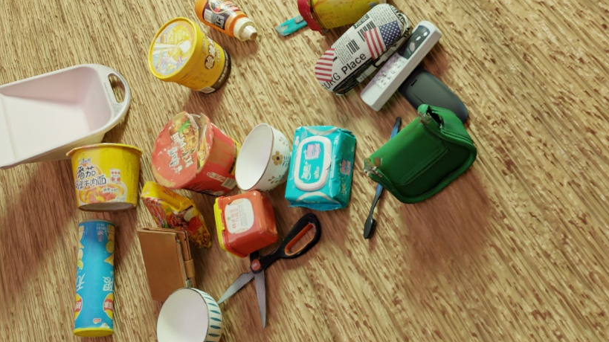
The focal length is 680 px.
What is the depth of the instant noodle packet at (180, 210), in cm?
117.6
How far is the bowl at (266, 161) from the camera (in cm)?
109.3
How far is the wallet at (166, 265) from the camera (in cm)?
115.9
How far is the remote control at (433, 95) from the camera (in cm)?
97.9
